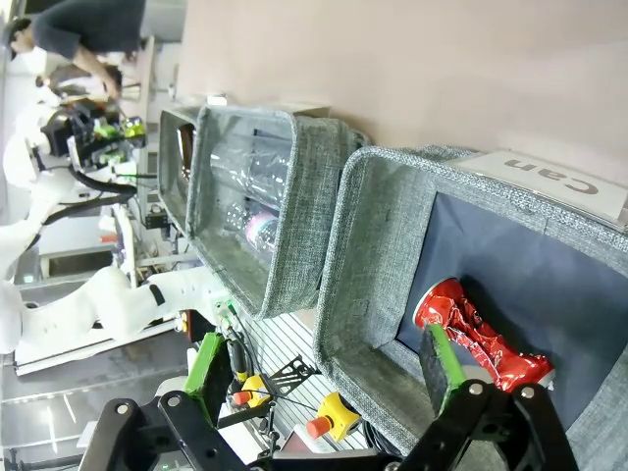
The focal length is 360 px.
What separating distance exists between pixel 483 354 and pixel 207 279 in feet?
2.652

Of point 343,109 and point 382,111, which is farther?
point 343,109

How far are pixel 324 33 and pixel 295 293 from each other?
12.61 inches

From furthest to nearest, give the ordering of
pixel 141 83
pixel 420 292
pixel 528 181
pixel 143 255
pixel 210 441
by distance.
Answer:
1. pixel 143 255
2. pixel 141 83
3. pixel 420 292
4. pixel 528 181
5. pixel 210 441

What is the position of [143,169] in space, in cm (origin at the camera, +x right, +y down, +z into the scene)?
(-107.0, -45.7, 202.5)

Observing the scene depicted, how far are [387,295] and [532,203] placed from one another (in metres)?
0.208

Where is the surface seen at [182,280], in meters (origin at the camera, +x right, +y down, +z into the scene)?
(-0.352, 0.100, 0.898)

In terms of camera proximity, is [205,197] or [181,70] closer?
[205,197]

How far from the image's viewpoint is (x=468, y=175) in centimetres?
19.5

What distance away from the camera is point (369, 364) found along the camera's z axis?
14.01 inches

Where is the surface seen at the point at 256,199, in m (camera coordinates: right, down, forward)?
(-0.091, -0.067, 0.549)

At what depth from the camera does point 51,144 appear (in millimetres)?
477

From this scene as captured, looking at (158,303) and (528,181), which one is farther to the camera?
(158,303)

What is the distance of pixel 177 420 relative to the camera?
0.268 feet

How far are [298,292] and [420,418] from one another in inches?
6.93

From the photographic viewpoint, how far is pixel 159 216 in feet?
7.230

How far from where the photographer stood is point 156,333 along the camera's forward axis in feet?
11.627

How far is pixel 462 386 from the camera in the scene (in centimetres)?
9.6

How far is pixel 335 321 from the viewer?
350mm

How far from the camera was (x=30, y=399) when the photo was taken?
2376 millimetres

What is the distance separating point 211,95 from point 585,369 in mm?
753

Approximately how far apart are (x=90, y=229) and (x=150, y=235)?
10.586 feet

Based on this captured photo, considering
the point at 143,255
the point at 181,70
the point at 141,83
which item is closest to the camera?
the point at 181,70
